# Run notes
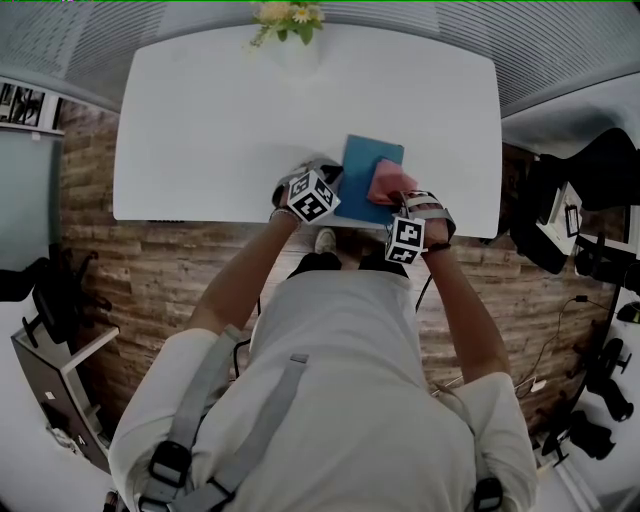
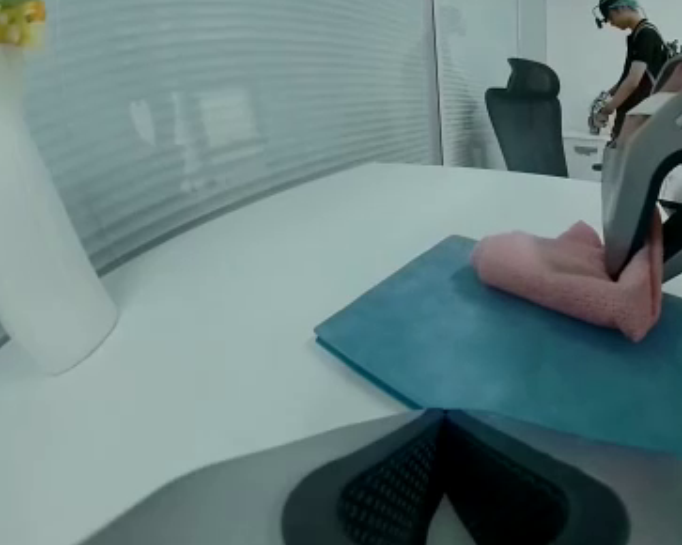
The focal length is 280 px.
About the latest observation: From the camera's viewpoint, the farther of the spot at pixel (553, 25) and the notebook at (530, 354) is the spot at pixel (553, 25).
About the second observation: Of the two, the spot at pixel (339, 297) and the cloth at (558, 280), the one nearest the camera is the cloth at (558, 280).
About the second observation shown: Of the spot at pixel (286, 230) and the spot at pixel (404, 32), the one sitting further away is the spot at pixel (404, 32).
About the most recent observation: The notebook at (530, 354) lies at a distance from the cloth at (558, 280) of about 4.9cm.
